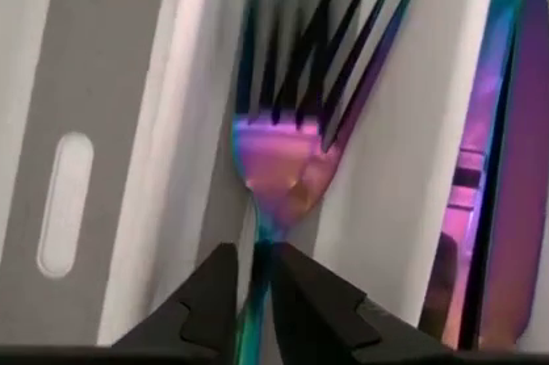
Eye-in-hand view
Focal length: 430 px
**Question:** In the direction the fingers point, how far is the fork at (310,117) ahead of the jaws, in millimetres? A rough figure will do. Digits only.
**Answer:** 5

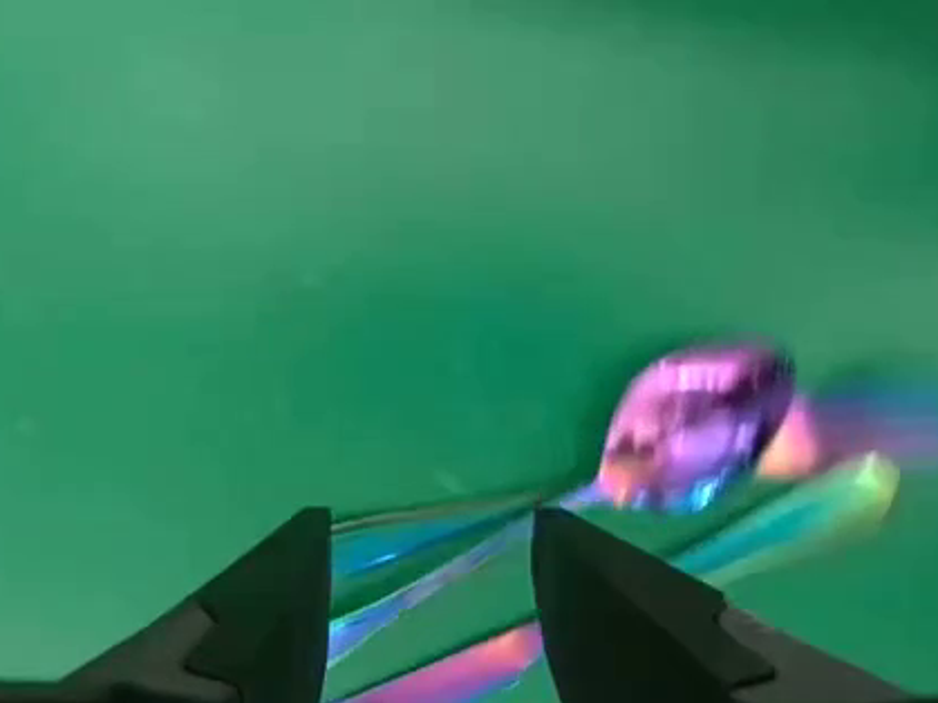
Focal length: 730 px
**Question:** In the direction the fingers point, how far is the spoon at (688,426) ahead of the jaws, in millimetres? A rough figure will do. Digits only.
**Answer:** 102

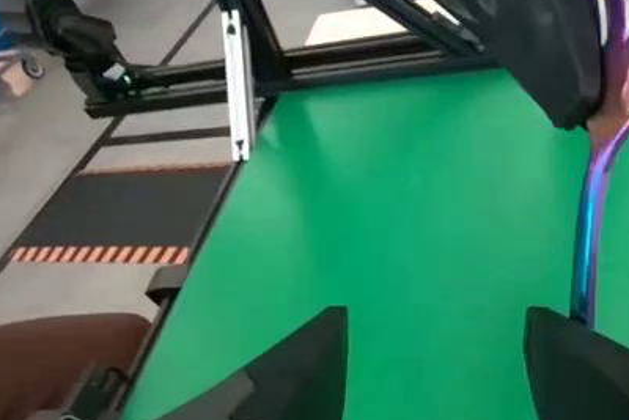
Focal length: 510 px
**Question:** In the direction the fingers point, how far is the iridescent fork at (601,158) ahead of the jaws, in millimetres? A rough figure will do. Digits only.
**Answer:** 16

